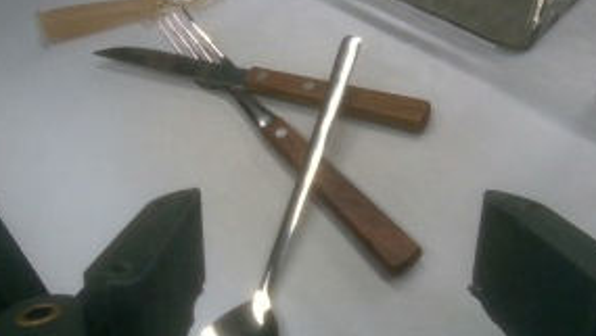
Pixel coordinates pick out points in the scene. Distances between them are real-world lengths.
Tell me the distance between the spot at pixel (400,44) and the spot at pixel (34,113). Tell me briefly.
8.6 inches
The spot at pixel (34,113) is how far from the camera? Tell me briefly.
10.8 inches or so.
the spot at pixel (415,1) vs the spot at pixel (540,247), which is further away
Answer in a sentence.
The spot at pixel (415,1) is farther.
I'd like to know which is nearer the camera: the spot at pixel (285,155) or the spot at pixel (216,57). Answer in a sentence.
I'd say the spot at pixel (285,155).
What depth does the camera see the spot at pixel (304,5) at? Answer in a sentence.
It's about 11.4 inches away.
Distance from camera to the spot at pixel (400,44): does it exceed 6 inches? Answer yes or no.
Yes
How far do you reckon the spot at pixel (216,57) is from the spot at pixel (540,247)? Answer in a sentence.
My estimate is 9.0 inches.
